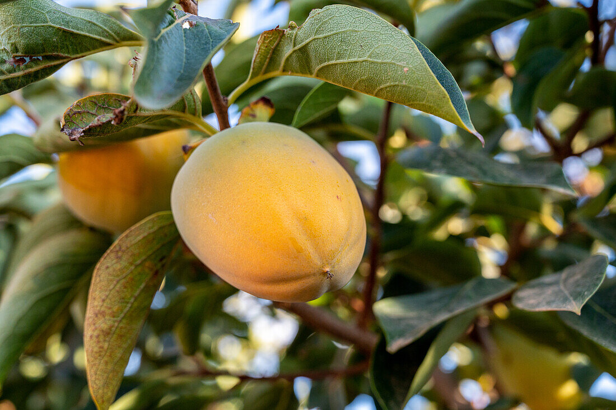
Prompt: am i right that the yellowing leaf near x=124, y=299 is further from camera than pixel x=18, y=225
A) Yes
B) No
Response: B

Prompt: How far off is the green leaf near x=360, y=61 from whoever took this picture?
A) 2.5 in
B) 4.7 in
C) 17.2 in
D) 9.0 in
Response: D

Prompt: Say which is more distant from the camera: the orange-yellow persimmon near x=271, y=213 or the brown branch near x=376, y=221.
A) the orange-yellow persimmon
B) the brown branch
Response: B

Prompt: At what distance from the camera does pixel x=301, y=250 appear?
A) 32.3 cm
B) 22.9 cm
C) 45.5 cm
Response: B

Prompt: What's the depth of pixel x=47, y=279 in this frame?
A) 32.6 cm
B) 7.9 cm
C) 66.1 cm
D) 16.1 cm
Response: A

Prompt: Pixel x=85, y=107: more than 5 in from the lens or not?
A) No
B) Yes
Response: B

